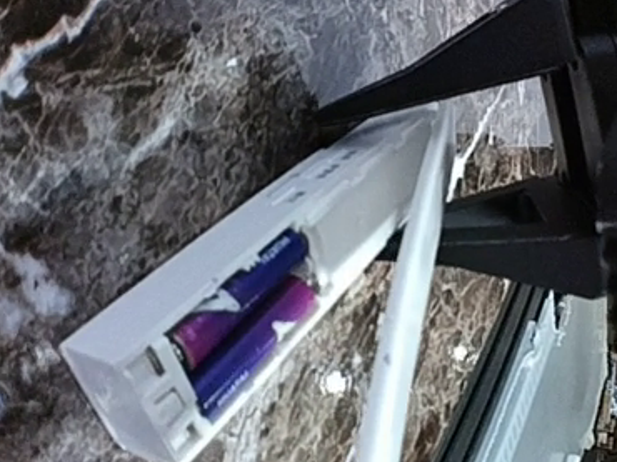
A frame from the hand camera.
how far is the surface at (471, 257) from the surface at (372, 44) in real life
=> 3.5 in.
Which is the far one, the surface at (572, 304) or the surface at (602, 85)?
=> The surface at (572, 304).
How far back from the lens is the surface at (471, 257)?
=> 6.4 in.
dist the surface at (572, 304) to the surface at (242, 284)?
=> 20.1 in.
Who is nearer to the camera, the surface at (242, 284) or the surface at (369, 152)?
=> The surface at (242, 284).
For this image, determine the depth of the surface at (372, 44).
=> 7.9 in.
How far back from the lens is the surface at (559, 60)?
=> 5.7 in.
